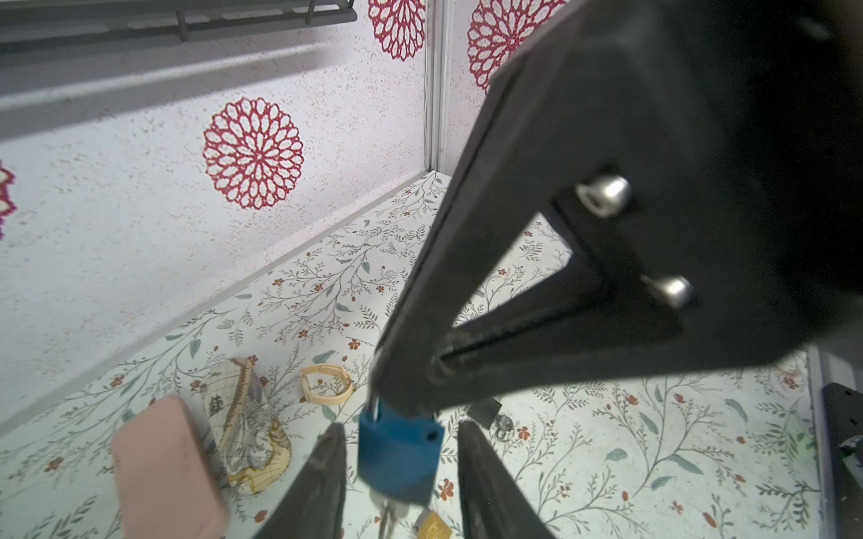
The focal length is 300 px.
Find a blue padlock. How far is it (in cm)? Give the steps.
Position in the image: (397, 455)
Endpoints: (358, 444), (438, 463)
Span in the image = sqrt((438 - 358)^2 + (463 - 444)^2) = 82 px
Physical span: about 2.4 cm
Distance from the camera = focal length * physical span / span in the image = 300 * 2.4 / 82 = 8.8 cm
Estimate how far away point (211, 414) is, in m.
0.33
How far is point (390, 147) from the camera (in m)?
0.73
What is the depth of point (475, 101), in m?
0.71
